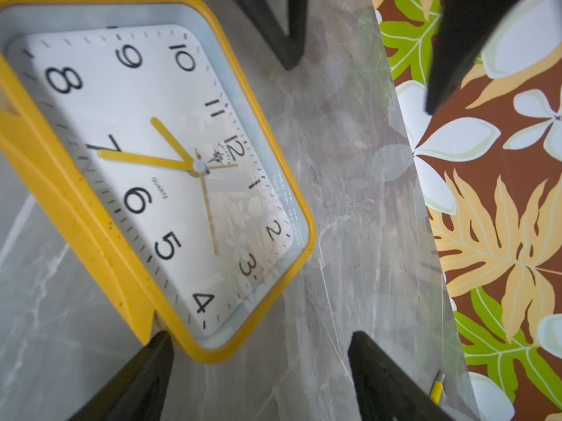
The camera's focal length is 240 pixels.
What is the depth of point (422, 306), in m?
0.328
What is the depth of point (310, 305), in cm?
19.3
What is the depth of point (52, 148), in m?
0.085
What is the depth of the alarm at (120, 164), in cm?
12.1
